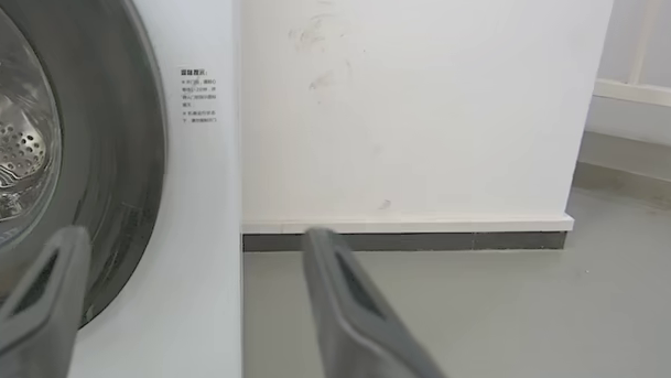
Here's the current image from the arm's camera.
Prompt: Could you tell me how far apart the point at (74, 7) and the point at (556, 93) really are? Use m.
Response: roughly 0.977m

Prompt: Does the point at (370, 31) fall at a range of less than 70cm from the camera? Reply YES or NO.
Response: NO

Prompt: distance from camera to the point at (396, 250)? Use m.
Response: 1.237m or so.

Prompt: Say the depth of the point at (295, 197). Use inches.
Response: Maybe 45.7in.

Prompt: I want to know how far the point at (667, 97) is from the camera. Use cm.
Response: 162.6cm or so.

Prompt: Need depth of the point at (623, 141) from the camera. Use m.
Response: Maybe 1.725m.

